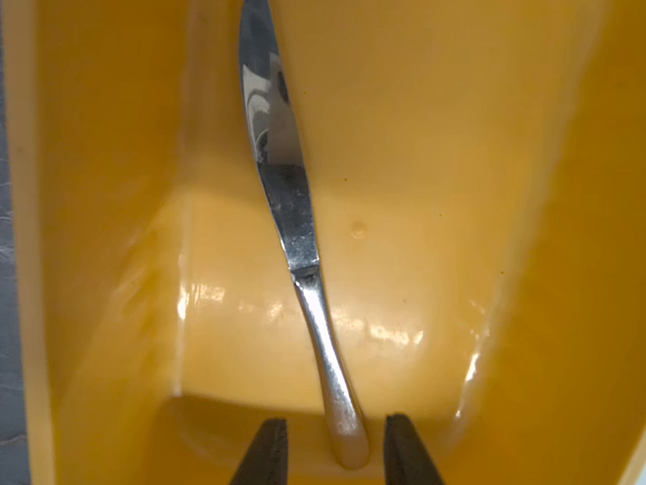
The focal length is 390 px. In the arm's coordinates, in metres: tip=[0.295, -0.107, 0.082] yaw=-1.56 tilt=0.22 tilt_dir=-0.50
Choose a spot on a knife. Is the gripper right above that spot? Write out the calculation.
Knife: pixel (283, 192)
Spot straight below the gripper: (306, 308)
Gap right in the picture ≈ -0.008 m
Gap up in the picture ≈ 0.045 m
Picture right, in the arm's axes = (cos(yaw), sin(yaw)) = (cos(-1.56), sin(-1.56)) = (0.011, -1.000)
Picture up, in the arm's axes = (-sin(yaw), cos(yaw)) = (1.000, 0.011)
Move = gap right * picture right + gap up * picture up = -0.008 * (0.011, -1.000) + 0.045 * (1.000, 0.011) = (0.045, 0.008) m
Goal = tip + move = (0.295, -0.107) + (0.045, 0.008) = (0.340, -0.099) m
Distance to move = sqrt(0.045^2 + 0.008^2) = 0.046 m
Lined up (within 0.02 m)? 0.046 >= 0.02, so no
